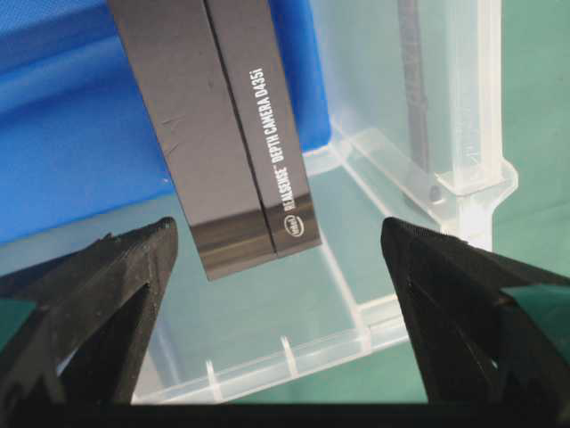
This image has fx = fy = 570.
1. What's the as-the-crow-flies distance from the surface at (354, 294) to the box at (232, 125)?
about 8.6 cm
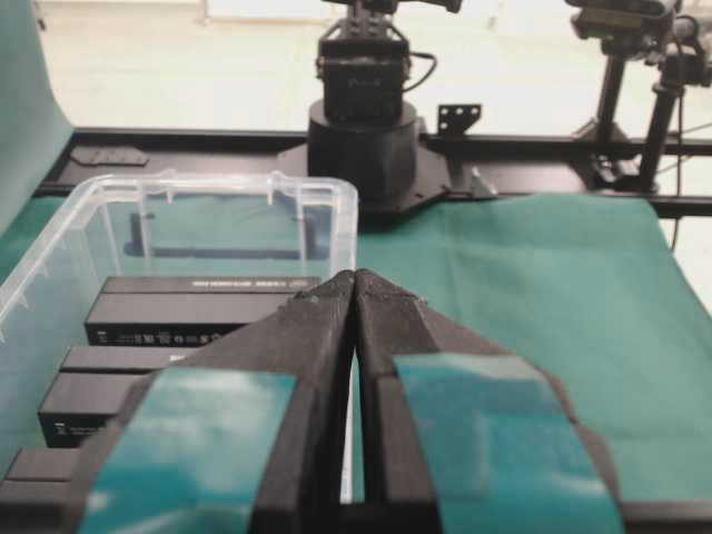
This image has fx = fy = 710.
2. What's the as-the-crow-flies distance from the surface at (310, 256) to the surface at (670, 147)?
about 57.1 cm
